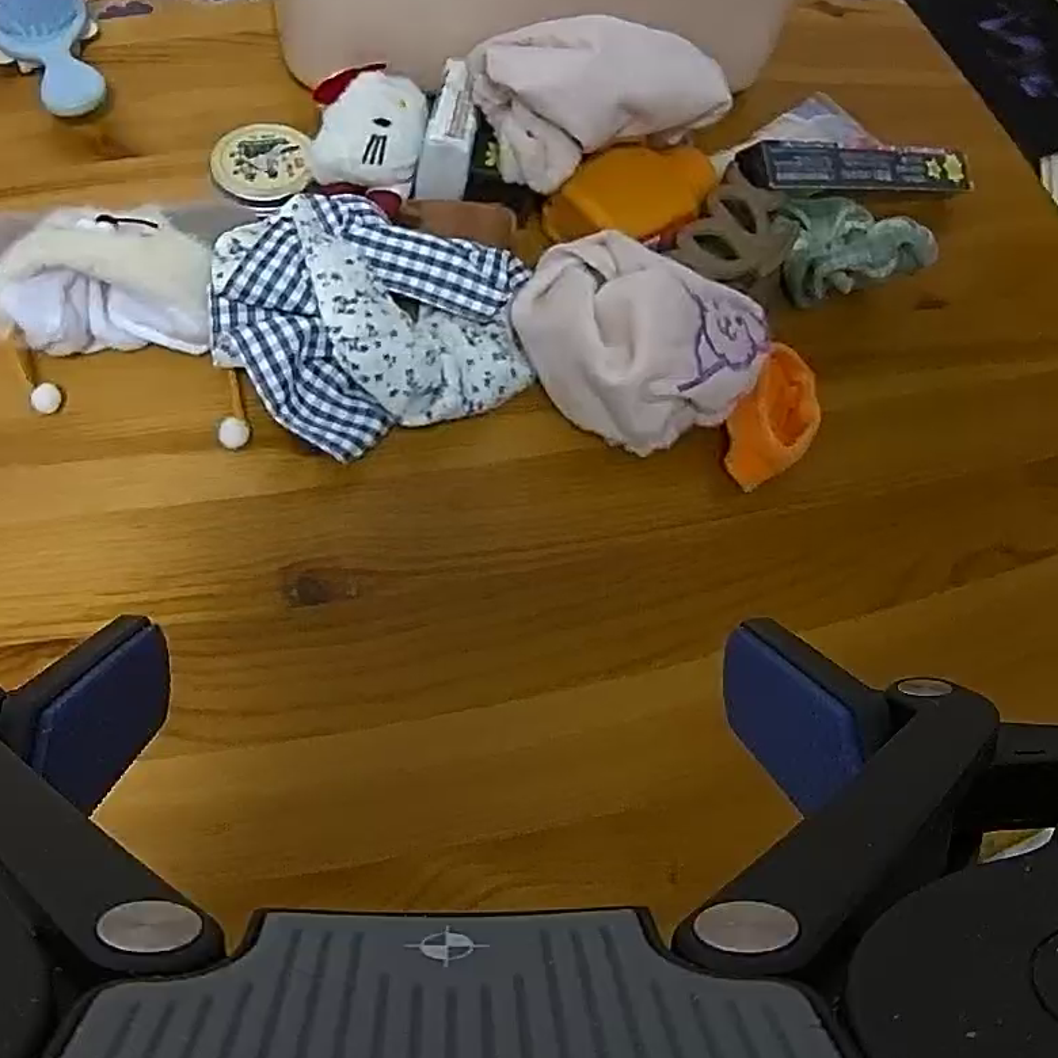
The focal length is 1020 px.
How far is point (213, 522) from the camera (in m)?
0.39
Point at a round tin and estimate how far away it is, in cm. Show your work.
Position in the image: (259, 162)
Edge pixels: (209, 164), (309, 164)
Size in pixels = 309 - 209 = 100 px
True size ≈ 4.9 cm
Distance = focal length * true size / size in pixels = 1020 * 4.9 / 100 = 50.0 cm
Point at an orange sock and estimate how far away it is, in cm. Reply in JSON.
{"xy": [779, 419], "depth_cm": 43.8}
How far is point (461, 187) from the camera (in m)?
0.48
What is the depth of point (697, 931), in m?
0.06
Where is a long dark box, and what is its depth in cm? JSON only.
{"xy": [860, 168], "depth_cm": 52.2}
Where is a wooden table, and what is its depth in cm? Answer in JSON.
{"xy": [318, 562], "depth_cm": 38.3}
